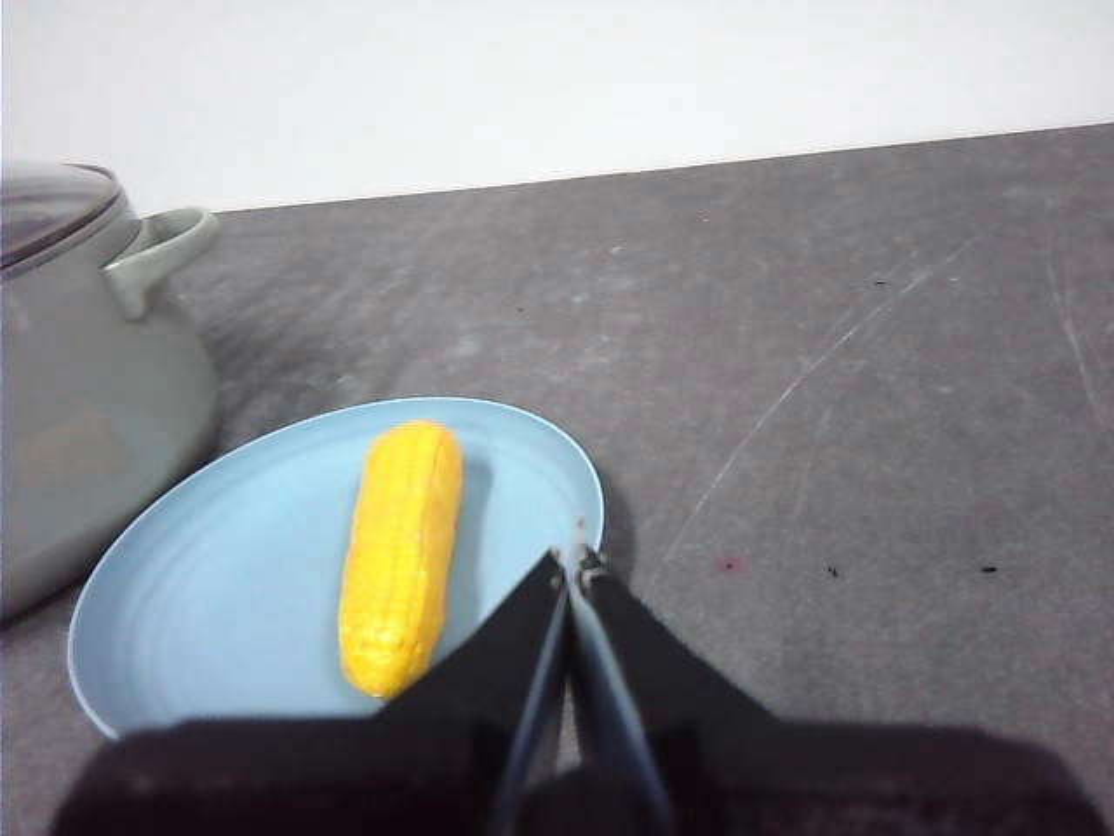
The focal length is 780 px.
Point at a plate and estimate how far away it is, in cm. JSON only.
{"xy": [190, 591], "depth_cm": 31.8}
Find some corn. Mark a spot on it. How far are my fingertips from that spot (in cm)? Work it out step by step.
Where the fingertips would meet: at (570, 566), depth ≈ 13.4 cm
Corn: at (401, 554), depth ≈ 27.5 cm
Ahead = object depth − fingertip depth = 27.5 − 13.4 = 14.1 cm
Right of the fingertips ≈ -5.9 cm
Down from the fingertips ≈ 2.3 cm
Straight-line distance = √(ahead² + right² + down²) = √(14.1² + (-5.9)² + 2.3²) = 15.5 cm
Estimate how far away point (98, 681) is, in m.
0.267
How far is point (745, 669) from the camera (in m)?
0.259
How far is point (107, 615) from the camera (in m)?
0.295
